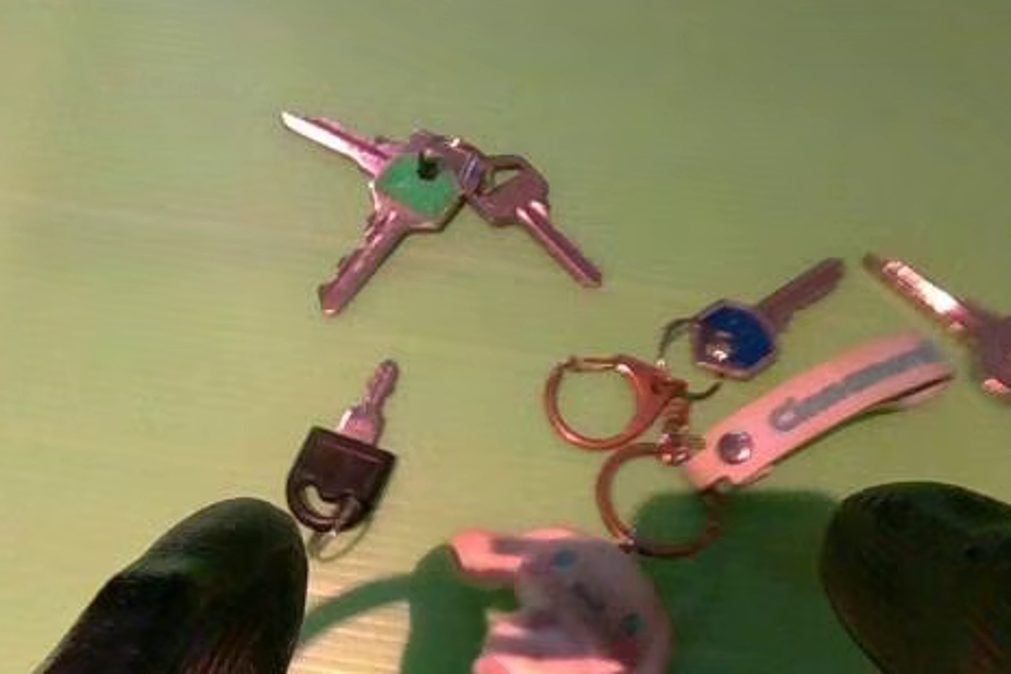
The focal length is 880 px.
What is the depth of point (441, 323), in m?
0.204
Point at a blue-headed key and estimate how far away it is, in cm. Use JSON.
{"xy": [744, 337], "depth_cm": 20.2}
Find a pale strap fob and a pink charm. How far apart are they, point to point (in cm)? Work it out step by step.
Pale strap fob: at (820, 404), depth ≈ 18.7 cm
Pink charm: at (569, 633), depth ≈ 16.0 cm
Difference in the image plane ≈ 7.0 cm
Depth difference = 18.7 − 16.0 = 2.7 cm
Straight-line distance = √(difference in the image plane² + depth difference²) = √(7.0² + 2.7²) = 7.5 cm
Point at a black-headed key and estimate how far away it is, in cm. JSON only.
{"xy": [340, 467], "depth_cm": 18.7}
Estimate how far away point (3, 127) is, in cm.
21.7
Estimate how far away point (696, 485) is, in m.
0.189
